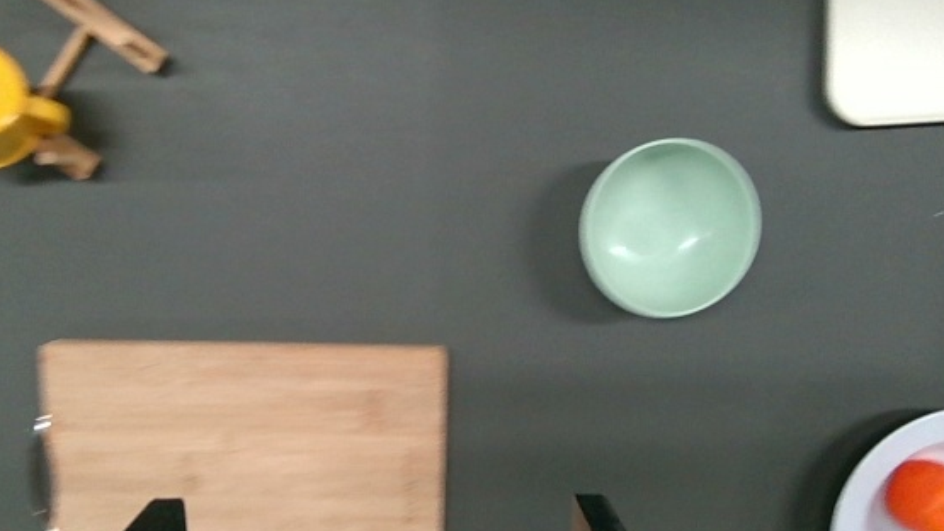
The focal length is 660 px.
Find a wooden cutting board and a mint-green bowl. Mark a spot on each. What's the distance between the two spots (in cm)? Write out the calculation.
Wooden cutting board: pixel (300, 451), depth ≈ 55.8 cm
Mint-green bowl: pixel (669, 215), depth ≈ 54.2 cm
Offset in the image plane ≈ 36.6 cm
Depth offset = 55.8 - 54.2 = 1.6 cm
Total distance = √(offset in the image plane² + depth offset²) = √(36.6² + 1.6²) = 36.6 cm
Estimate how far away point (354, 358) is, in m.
0.55
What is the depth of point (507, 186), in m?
0.55
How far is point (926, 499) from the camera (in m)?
0.55
